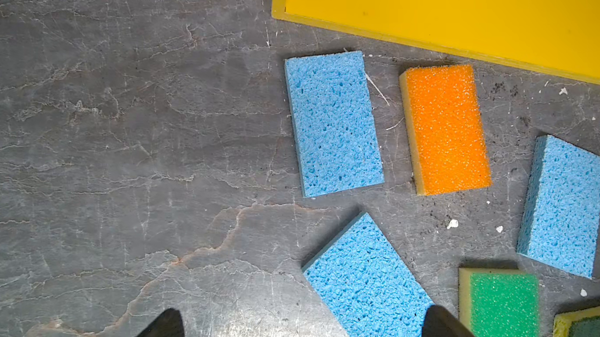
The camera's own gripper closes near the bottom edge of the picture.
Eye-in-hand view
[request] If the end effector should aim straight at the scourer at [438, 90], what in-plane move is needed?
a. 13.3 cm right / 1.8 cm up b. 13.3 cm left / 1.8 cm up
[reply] a.
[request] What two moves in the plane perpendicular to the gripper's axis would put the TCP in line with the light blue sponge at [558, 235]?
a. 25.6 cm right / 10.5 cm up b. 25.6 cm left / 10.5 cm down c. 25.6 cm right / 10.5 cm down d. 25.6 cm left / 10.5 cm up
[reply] c.
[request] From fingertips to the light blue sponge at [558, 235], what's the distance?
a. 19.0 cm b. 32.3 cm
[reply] b.
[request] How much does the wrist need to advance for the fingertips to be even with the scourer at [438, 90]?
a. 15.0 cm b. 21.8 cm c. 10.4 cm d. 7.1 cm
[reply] b.
